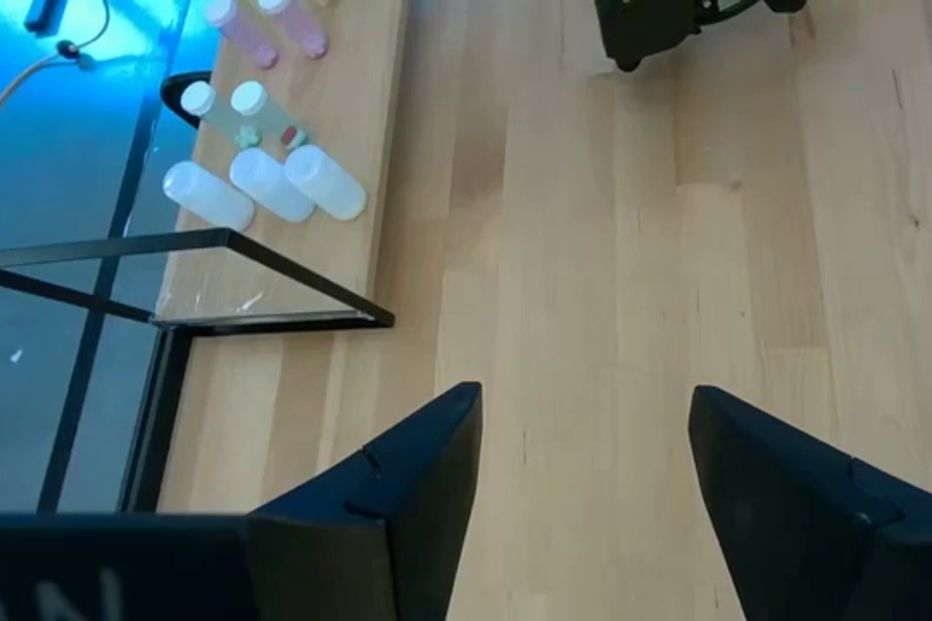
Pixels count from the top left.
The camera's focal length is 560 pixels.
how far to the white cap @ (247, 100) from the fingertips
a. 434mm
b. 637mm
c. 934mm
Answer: a
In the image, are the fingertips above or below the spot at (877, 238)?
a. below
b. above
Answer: a
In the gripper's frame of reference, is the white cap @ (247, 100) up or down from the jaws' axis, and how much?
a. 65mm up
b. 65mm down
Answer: a
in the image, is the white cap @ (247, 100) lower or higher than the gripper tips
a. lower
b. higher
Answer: b
